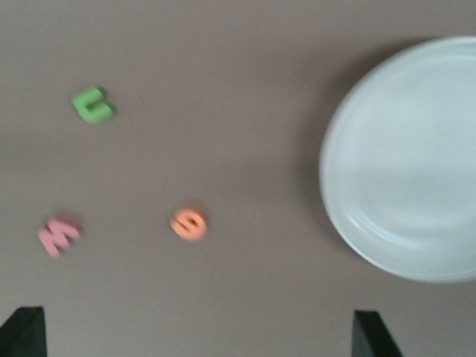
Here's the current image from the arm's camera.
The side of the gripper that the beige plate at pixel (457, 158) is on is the right.
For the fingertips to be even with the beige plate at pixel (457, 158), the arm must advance 24.6 cm.
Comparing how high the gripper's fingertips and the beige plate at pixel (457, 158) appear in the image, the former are lower.
